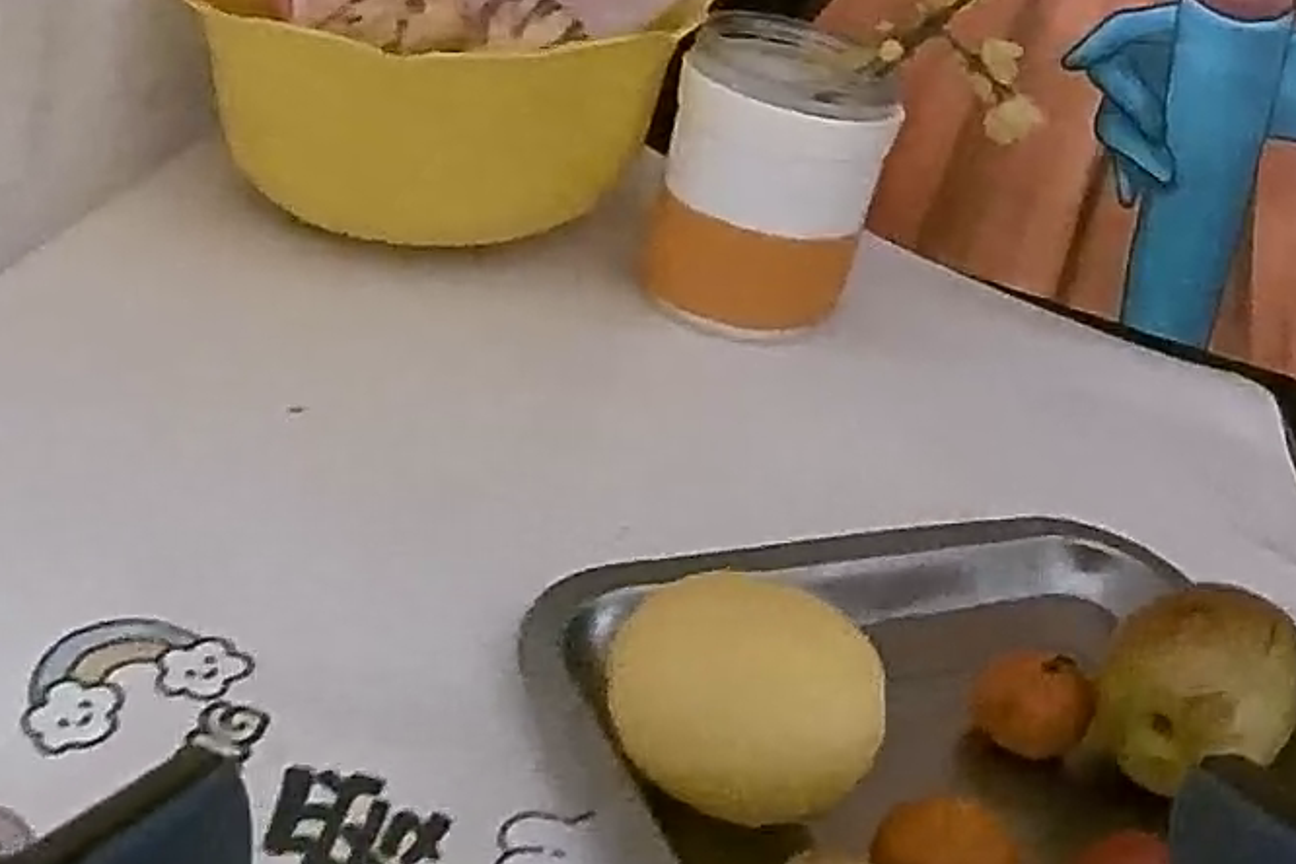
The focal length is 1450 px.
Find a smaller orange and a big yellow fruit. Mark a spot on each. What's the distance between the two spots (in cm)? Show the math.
Smaller orange: at (1040, 703), depth ≈ 34.3 cm
Big yellow fruit: at (748, 695), depth ≈ 29.1 cm
Gap across the image ≈ 7.4 cm
Depth gap = 34.3 - 29.1 = 5.2 cm
Total distance = √(gap across the image² + depth gap²) = √(7.4² + 5.2²) = 9.0 cm
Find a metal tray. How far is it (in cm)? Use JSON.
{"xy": [942, 598], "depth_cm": 40.3}
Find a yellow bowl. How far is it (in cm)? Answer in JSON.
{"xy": [359, 141], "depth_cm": 47.6}
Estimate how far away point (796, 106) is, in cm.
49.5
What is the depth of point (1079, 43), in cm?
82.1
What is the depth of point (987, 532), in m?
0.416
